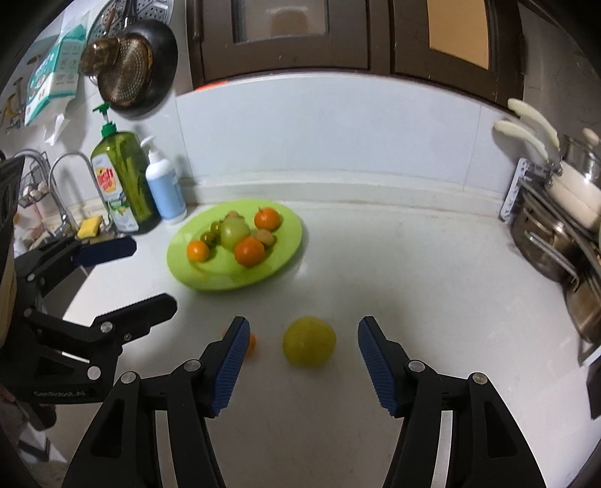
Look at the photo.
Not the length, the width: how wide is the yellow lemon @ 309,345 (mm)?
Something like 50 millimetres.
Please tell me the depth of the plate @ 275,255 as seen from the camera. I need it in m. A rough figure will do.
0.32 metres from the camera.
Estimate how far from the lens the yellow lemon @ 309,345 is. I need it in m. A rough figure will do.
Estimated at 0.19 metres.
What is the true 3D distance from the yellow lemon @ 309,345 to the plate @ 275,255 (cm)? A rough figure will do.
Somewhere around 16 centimetres.
